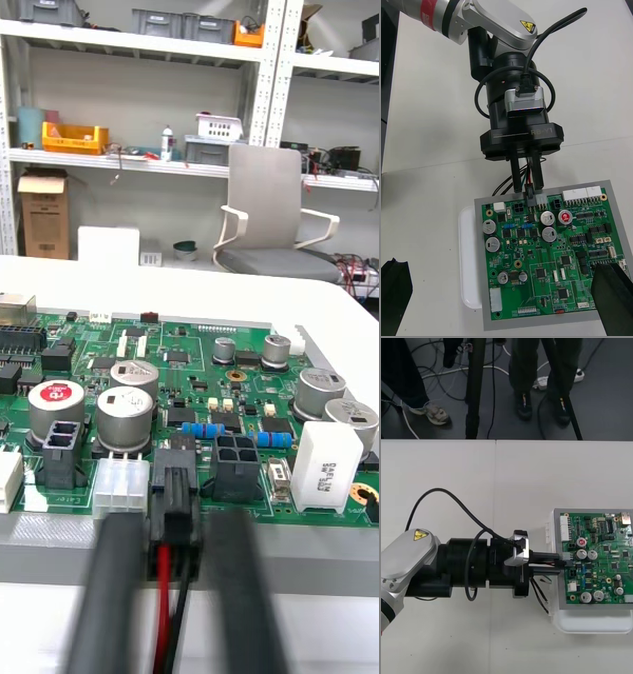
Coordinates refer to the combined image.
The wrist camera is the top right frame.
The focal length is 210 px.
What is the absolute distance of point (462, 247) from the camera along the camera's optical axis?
16.18 inches

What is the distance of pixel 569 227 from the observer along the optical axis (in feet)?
0.880

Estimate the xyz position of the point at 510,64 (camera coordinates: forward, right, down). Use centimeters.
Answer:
(28.5, 0.8, -14.4)

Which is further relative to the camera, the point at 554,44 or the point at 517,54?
the point at 554,44

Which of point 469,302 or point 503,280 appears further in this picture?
point 469,302

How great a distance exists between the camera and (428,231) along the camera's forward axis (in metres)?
0.432

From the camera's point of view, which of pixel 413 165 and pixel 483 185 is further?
pixel 413 165

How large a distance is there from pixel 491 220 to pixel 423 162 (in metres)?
0.300

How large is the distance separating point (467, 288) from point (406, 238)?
0.547ft

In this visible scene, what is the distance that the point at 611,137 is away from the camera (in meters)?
0.455

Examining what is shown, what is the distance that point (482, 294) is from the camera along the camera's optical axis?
9.85 inches

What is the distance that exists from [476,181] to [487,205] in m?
0.175

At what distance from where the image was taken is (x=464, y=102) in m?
0.543

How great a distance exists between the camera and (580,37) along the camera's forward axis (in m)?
0.572

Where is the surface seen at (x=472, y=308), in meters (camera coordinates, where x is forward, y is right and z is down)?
(0.372, -0.057, 0.256)

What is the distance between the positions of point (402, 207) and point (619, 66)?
63.0cm

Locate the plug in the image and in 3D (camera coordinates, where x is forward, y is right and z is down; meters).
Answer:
(531, 198), at (0.274, 0.036, 0.040)

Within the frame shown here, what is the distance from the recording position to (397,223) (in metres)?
0.448
